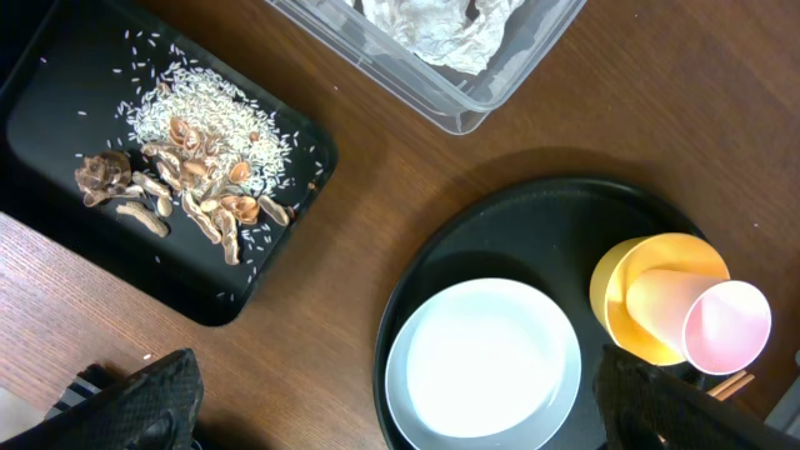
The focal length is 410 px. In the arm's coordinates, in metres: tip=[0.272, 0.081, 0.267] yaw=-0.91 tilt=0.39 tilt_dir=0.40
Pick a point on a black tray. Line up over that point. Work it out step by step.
Black tray: at (63, 83)
Where the gripper would land: (368, 237)
Offset right in the image ≈ -0.250 m
Offset up in the image ≈ 0.128 m
Image right, in the arm's axes = (cos(yaw), sin(yaw)) = (cos(-0.91), sin(-0.91)) = (0.614, -0.790)
Image up, in the arm's axes = (-sin(yaw), cos(yaw)) = (0.790, 0.614)
Move = offset right × image right + offset up × image up = -0.250 × (0.614, -0.790) + 0.128 × (0.790, 0.614) = (-0.052, 0.276) m
New position = tip + move = (0.272, 0.081) + (-0.052, 0.276) = (0.220, 0.357) m
Distance to move = √((-0.052)² + 0.276²) = 0.281 m
Already lined up (within 0.02 m)? 0.281 ≥ 0.02, so no
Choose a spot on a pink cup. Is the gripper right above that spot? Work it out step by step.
Pink cup: at (704, 313)
Where the gripper would land: (368, 237)
Offset right in the image ≈ 0.261 m
Offset up in the image ≈ -0.051 m
Image right, in the arm's axes = (cos(yaw), sin(yaw)) = (cos(-0.91), sin(-0.91)) = (0.614, -0.790)
Image up, in the arm's axes = (-sin(yaw), cos(yaw)) = (0.790, 0.614)
Move = offset right × image right + offset up × image up = 0.261 × (0.614, -0.790) + (-0.051) × (0.790, 0.614) = (0.120, -0.238) m
New position = tip + move = (0.272, 0.081) + (0.120, -0.238) = (0.392, -0.157) m
Distance to move = √(0.120² + (-0.238)²) = 0.267 m
Lined up (within 0.02 m)? 0.267 ≥ 0.02, so no
